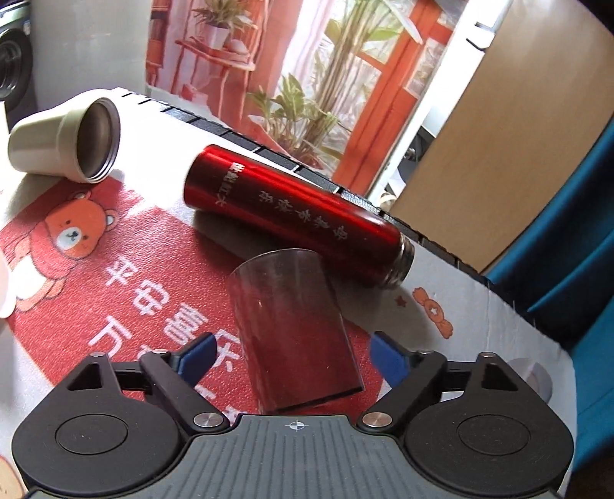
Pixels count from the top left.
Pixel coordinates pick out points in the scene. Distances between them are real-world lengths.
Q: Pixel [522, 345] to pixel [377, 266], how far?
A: Approximately 10.2 inches.
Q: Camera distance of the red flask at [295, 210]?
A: Roughly 8.4 inches.
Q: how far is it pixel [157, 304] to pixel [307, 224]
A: Estimated: 5.0 inches.
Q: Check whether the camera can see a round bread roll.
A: Nope.
